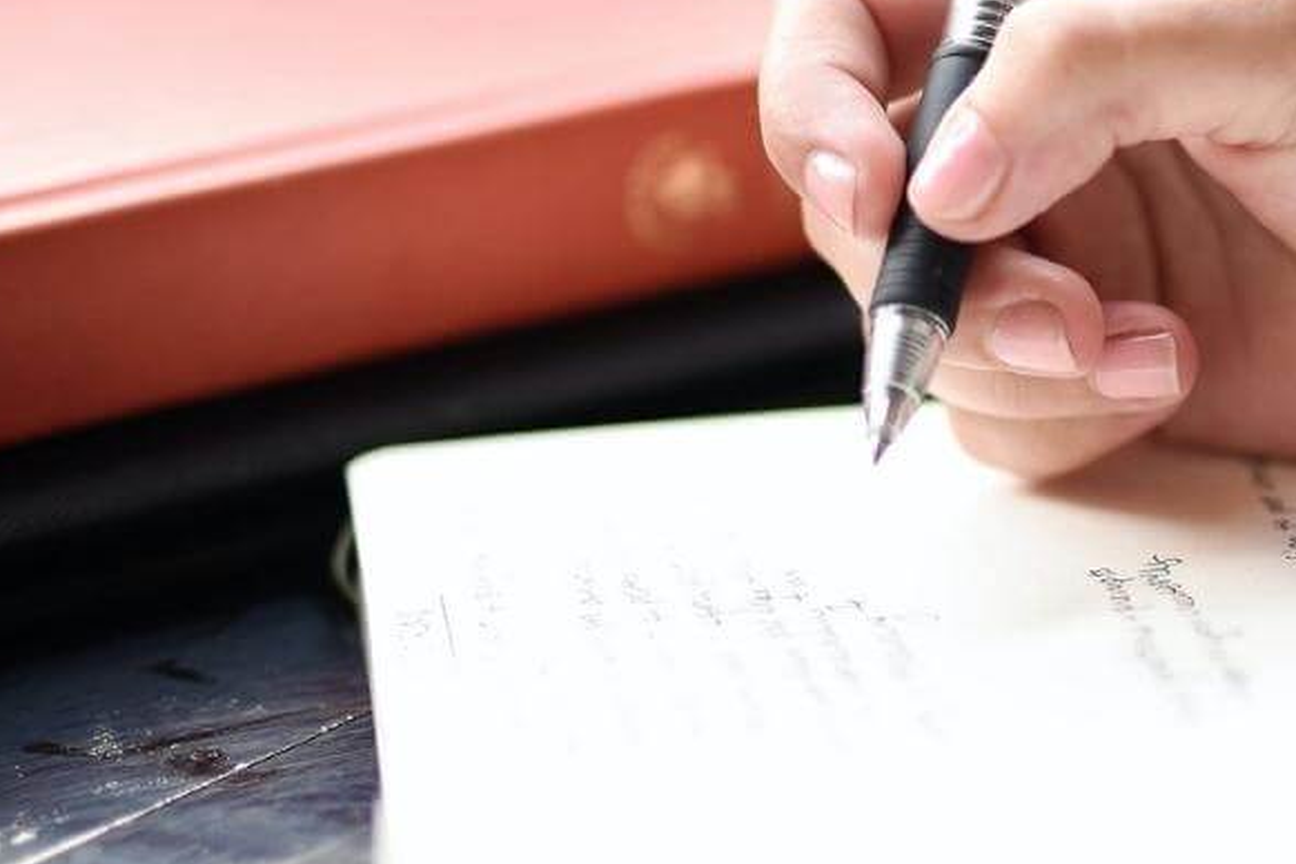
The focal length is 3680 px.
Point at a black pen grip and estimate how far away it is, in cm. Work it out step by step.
Location: (909, 239)
Endpoints: (916, 308), (947, 47)
Size in pixels = √((947 - 916)² + (308 - 47)²) = 263 px
Real size ≈ 2.9 cm
Depth = focal length × real size / size in pixels = 3680 × 2.9 / 263 = 40.6 cm
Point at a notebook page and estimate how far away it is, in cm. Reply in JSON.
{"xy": [1192, 580], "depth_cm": 41.4}
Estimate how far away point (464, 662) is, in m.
0.39
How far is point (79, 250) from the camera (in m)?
0.44
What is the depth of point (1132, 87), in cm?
40.7
